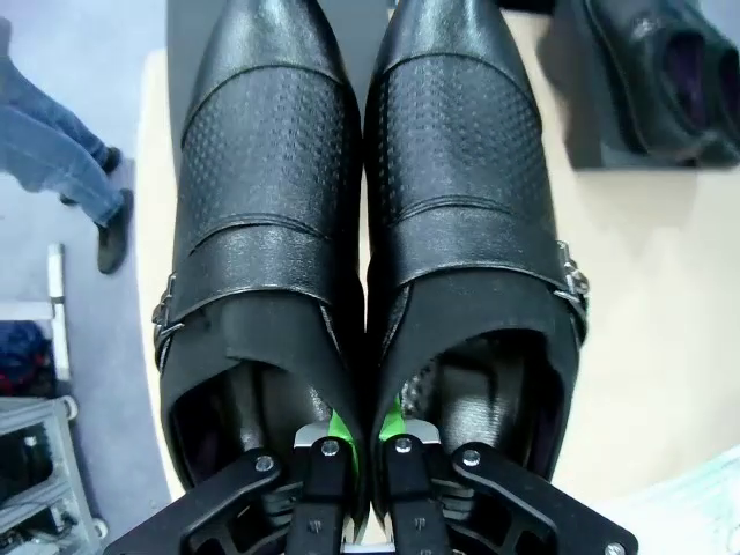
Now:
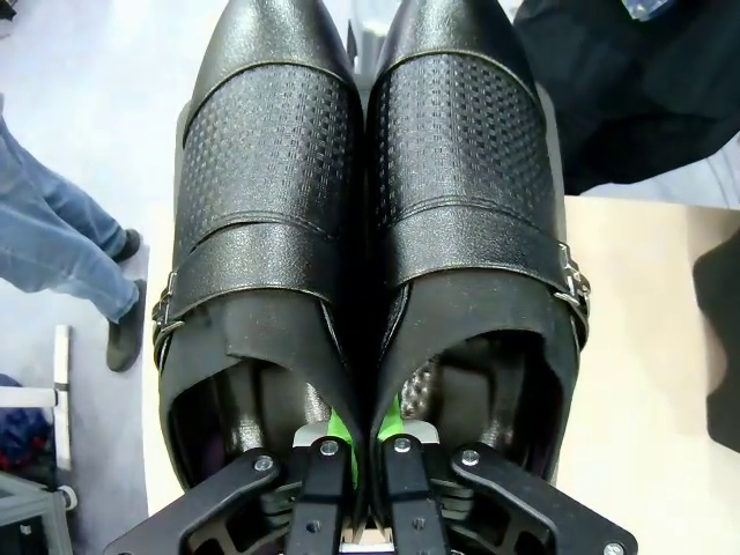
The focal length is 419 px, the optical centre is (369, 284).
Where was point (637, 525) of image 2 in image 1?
hidden
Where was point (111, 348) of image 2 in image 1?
[101, 252]
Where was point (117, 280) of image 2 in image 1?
[104, 182]
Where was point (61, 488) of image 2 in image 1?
[63, 398]
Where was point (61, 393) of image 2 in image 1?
[57, 306]
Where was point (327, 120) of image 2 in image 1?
moved
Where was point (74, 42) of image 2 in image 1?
out of view
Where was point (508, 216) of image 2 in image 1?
moved
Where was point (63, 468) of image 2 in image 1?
[62, 379]
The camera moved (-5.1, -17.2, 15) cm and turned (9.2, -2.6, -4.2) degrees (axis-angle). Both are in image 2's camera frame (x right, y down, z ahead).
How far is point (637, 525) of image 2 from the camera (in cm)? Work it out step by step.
Match in image 1: hidden, so can't triangulate
Depth by eye ≈ 26.1 cm
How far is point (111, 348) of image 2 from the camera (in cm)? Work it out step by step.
Match in image 1: (101, 252)
Lens distortion: too large to triangulate
Depth by eye ≈ 113.0 cm
